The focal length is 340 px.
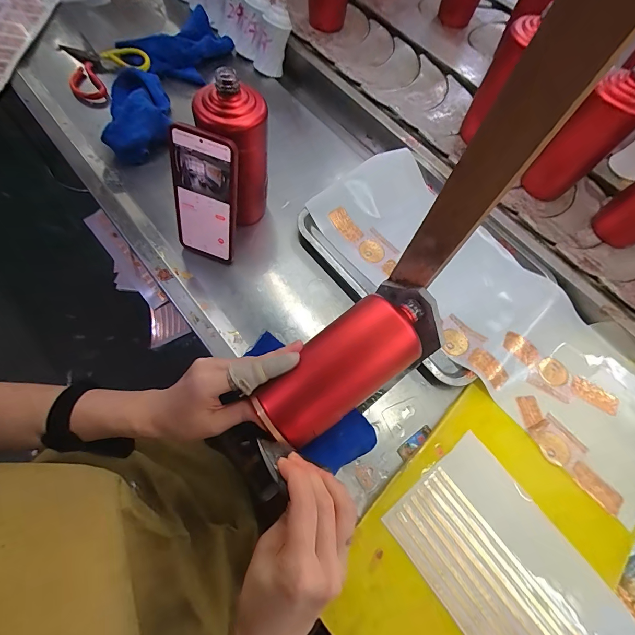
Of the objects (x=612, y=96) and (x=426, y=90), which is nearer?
(x=612, y=96)

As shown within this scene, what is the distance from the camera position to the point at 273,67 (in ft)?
2.254

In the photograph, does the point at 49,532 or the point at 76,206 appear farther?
the point at 76,206

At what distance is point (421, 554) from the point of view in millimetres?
362

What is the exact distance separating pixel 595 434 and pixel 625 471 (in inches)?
1.90

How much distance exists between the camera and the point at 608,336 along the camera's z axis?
49.0 cm

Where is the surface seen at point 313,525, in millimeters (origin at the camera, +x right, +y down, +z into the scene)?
(-3, 152, 247)

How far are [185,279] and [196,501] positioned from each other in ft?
0.945

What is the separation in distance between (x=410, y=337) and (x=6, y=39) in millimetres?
862

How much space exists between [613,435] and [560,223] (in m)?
0.336

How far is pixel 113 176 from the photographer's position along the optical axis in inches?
20.80

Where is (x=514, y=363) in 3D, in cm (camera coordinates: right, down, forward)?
(26.9, 6.2, 46.2)

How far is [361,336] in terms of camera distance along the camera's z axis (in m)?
0.336

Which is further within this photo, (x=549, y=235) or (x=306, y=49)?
(x=306, y=49)

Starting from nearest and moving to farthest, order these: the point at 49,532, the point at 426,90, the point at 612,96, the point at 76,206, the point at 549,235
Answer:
the point at 49,532 < the point at 612,96 < the point at 549,235 < the point at 426,90 < the point at 76,206

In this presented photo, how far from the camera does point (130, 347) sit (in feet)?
3.641

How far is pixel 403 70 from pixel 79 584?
0.883 meters

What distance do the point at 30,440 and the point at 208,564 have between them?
0.740 feet

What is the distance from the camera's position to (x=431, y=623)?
1.114 ft

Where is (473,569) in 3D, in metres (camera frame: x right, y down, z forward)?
(0.166, 0.269, 0.359)

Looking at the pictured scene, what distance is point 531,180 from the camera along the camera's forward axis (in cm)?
56.2

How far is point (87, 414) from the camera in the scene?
1.089 feet

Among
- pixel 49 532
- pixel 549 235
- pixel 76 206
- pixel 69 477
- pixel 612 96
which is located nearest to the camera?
pixel 49 532
